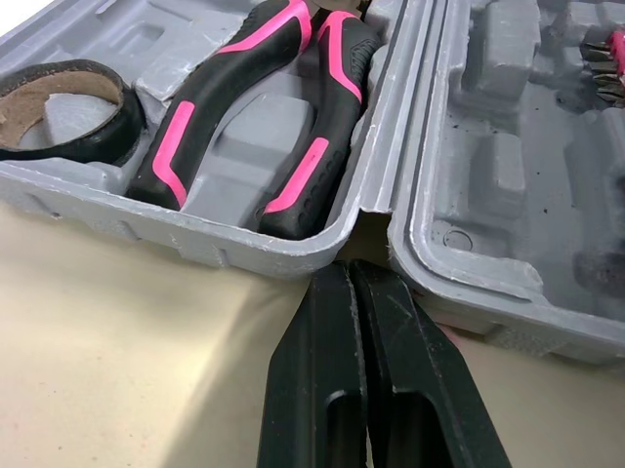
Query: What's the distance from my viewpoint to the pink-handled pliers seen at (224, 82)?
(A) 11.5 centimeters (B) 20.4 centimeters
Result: A
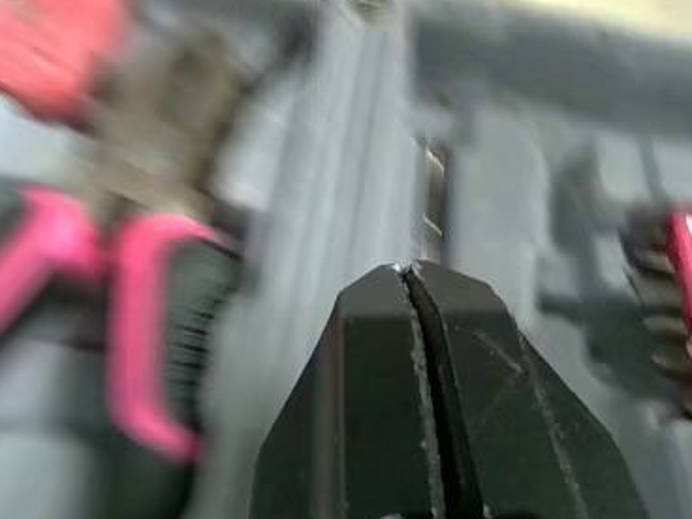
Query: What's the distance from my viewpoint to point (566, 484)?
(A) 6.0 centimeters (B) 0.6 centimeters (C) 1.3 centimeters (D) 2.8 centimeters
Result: A
